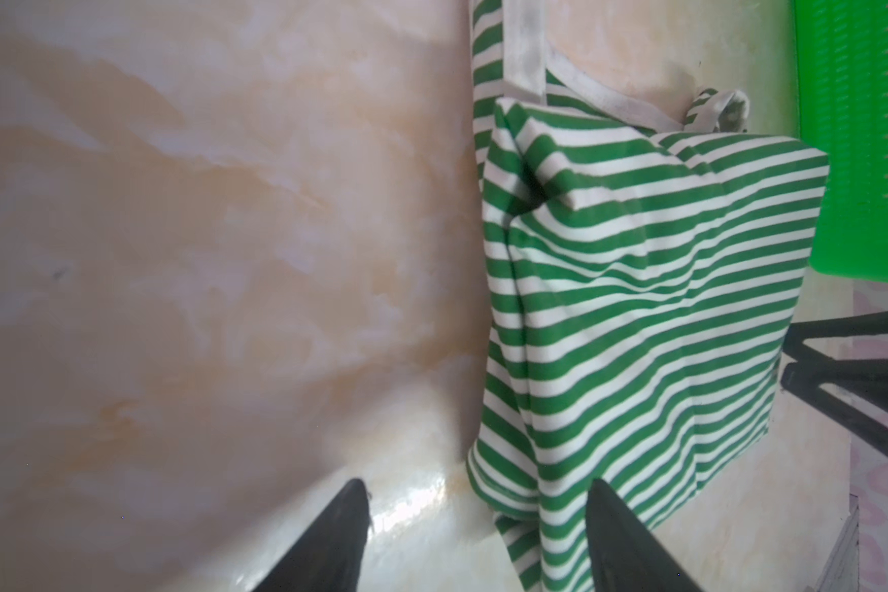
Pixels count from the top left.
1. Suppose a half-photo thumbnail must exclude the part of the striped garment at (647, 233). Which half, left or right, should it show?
left
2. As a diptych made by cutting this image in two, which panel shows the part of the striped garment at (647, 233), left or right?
right
